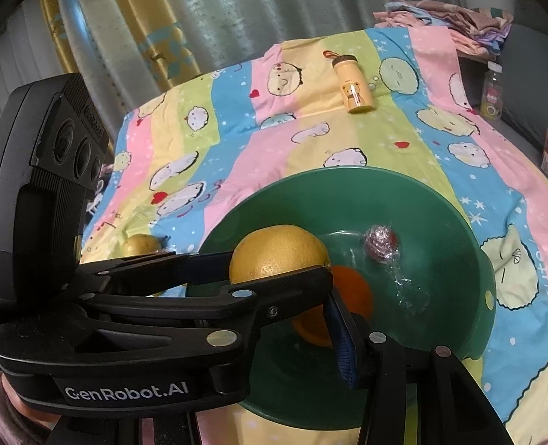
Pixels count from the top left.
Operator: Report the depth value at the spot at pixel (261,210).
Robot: 9 inches
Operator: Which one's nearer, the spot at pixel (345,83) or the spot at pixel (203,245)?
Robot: the spot at pixel (203,245)
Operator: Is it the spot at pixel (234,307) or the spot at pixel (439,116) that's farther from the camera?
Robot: the spot at pixel (439,116)
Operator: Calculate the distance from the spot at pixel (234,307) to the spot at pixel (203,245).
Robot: 5 inches
